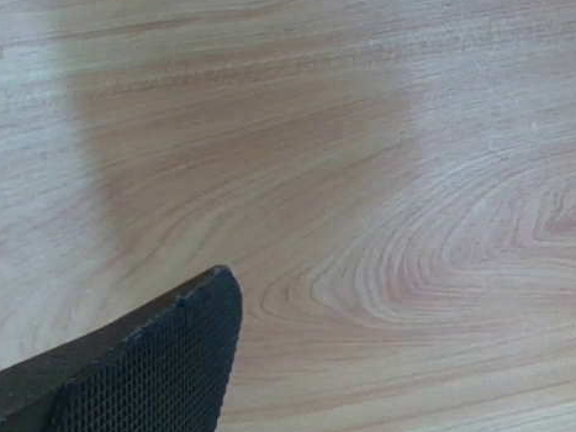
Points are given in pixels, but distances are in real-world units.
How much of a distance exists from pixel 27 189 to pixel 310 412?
99 mm

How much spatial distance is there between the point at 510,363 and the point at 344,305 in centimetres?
5.8

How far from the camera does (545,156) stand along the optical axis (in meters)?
0.23

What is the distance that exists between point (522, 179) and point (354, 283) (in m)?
0.06

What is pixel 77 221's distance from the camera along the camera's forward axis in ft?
0.72

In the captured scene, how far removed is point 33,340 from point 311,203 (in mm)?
79

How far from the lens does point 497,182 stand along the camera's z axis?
22.8 centimetres

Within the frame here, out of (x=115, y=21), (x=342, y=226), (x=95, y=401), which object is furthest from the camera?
(x=342, y=226)

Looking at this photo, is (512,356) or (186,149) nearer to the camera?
(186,149)

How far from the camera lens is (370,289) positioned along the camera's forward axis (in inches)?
9.18

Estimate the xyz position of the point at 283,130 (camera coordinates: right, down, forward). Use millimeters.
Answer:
(0, -23, 217)

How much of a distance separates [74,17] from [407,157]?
90 millimetres

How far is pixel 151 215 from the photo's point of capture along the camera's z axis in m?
0.22

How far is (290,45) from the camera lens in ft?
0.69

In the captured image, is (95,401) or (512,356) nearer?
(95,401)

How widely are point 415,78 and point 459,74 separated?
0.01m

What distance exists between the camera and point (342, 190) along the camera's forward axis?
0.734ft

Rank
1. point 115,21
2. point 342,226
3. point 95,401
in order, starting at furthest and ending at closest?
point 342,226
point 115,21
point 95,401

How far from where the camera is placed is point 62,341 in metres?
0.23

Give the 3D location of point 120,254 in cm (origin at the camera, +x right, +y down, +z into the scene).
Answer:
(-4.2, 1.0, 22.2)

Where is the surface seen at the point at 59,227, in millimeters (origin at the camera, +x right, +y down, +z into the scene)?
(-55, 3, 219)

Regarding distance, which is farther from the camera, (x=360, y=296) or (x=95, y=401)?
(x=360, y=296)

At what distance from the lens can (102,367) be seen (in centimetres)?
10.6
